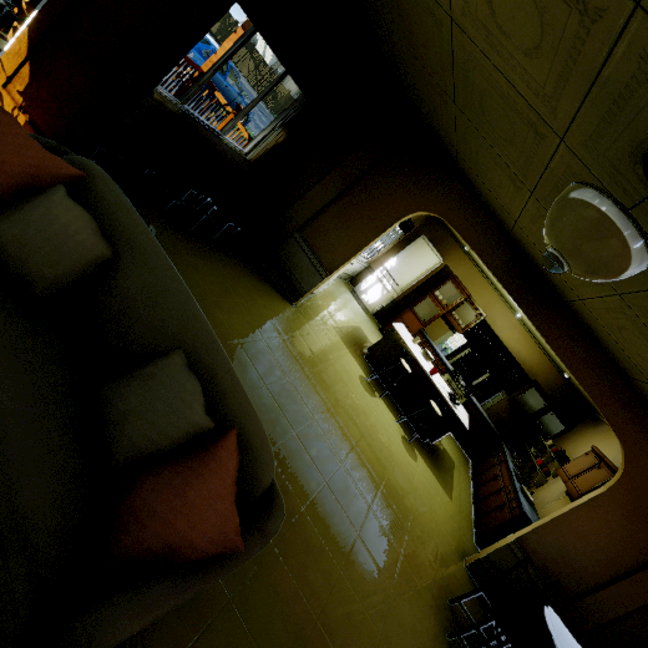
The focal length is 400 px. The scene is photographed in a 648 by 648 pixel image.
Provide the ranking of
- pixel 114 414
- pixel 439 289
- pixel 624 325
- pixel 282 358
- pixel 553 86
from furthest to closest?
pixel 439 289, pixel 282 358, pixel 624 325, pixel 553 86, pixel 114 414

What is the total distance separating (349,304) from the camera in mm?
8822

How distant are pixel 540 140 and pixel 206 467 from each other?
253cm

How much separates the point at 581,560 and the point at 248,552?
4.88 metres

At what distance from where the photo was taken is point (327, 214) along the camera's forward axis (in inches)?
217

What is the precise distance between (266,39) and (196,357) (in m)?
3.65

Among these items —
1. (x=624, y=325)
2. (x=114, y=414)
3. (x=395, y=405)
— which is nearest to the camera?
(x=114, y=414)

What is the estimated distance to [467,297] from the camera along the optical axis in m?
9.17

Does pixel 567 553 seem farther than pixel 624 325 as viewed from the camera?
Yes

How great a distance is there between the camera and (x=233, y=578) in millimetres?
2248

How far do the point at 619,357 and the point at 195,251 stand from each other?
4.54m

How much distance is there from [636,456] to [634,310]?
254 centimetres

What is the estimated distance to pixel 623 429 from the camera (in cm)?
439

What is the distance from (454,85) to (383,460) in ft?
13.2

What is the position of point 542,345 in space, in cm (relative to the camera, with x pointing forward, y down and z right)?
(881, 48, 497)

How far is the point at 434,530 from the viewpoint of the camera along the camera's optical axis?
4888 millimetres

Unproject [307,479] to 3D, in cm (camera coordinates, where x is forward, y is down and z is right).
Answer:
(338, 128, -13)

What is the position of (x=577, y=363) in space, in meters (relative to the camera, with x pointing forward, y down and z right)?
(4.53, 0.45, 2.97)

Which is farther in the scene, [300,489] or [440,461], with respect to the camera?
[440,461]

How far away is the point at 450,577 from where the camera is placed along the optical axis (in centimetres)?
444

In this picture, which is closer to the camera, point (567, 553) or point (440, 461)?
point (567, 553)

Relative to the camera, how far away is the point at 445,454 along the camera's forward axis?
298 inches

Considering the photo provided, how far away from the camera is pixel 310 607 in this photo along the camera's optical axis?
256cm
